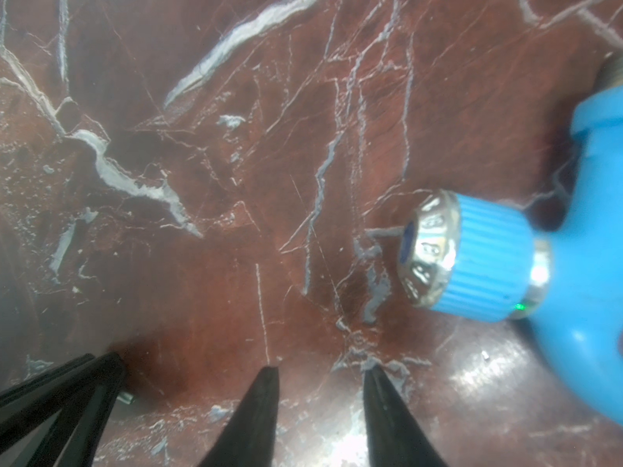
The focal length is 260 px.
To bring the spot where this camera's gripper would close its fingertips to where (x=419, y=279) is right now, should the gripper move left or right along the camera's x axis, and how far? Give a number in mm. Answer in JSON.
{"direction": "right", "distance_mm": 30}

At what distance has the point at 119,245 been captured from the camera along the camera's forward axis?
159mm

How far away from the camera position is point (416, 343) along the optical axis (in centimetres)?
11.2

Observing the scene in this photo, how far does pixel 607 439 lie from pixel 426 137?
0.12 metres

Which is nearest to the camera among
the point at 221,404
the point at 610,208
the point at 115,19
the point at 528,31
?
the point at 610,208

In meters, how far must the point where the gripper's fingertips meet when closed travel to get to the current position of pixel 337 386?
0.03

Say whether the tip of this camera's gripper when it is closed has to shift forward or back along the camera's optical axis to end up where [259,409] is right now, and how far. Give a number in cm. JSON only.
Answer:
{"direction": "back", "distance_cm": 2.2}

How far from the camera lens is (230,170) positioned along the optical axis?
140mm

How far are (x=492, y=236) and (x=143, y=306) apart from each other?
0.559ft

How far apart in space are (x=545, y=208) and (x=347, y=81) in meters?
0.10

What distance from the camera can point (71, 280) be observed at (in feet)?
0.55

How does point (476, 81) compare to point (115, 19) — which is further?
point (115, 19)

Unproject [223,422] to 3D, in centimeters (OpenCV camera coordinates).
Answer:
(-4.4, 8.9, 13.6)

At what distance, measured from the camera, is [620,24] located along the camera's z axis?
95 mm

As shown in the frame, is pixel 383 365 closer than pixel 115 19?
Yes

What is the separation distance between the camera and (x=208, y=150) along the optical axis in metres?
0.14

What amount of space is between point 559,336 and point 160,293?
0.577 ft

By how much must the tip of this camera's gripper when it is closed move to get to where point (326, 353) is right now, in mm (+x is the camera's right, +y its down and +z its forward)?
(4, 2, 27)

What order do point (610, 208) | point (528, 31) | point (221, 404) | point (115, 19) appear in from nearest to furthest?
1. point (610, 208)
2. point (528, 31)
3. point (221, 404)
4. point (115, 19)

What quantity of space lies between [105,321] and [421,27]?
0.22 meters

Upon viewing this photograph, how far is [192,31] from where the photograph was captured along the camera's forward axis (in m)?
0.15

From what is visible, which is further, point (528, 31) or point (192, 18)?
point (192, 18)

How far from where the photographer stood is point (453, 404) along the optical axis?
0.11 meters

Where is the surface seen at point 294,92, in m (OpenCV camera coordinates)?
(-0.008, -0.066, 0.131)

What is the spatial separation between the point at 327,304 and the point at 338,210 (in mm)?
41

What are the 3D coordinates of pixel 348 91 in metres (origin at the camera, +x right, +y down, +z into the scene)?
(0.018, -0.063, 0.123)

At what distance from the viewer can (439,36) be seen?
0.11 metres
